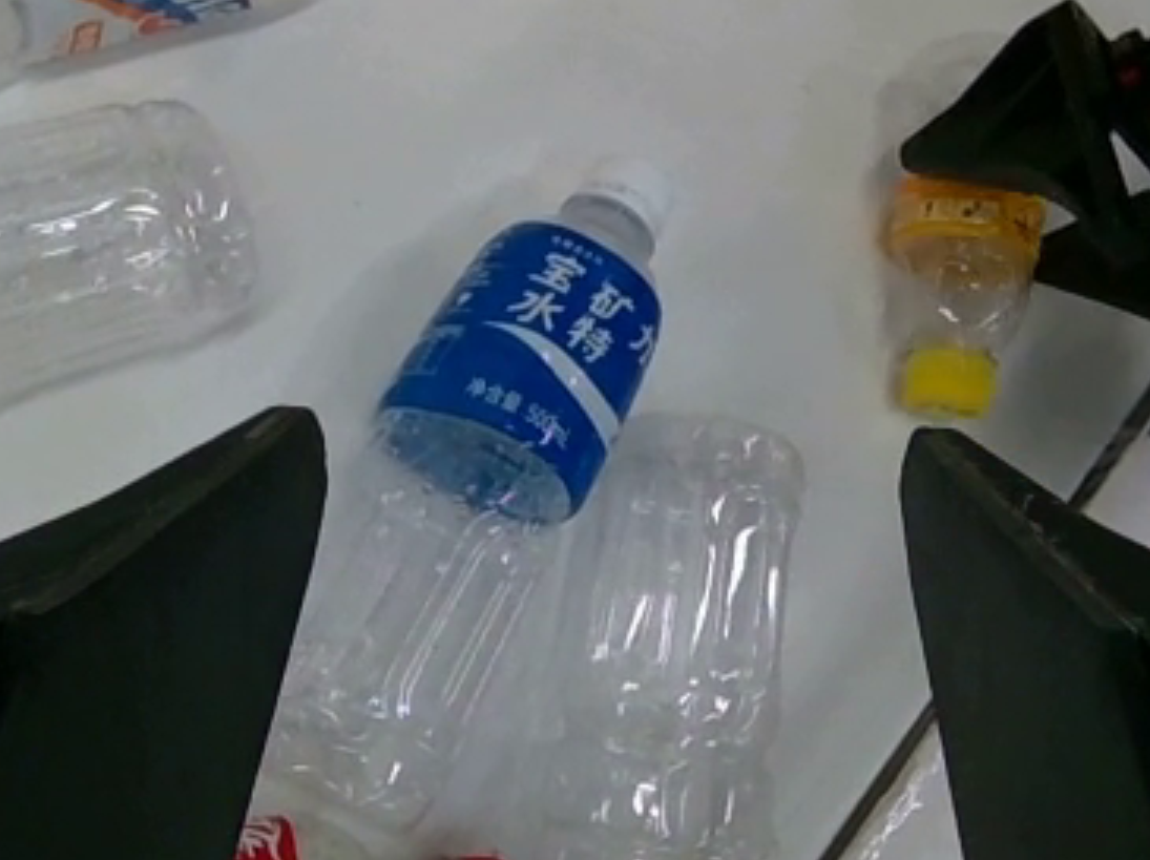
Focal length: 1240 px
will need to grip the blue-labelled bottle, how wide is it
Use cm. No need to be exact. Just the number.
6
Along whichever side is longest, how long is the blue-labelled bottle, in cm? No need to be exact. Just the number.
20
